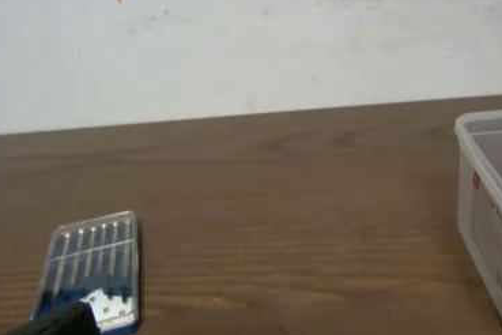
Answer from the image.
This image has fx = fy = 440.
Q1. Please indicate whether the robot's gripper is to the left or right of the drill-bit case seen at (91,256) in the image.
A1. right

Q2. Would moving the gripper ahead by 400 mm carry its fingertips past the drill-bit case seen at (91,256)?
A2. yep

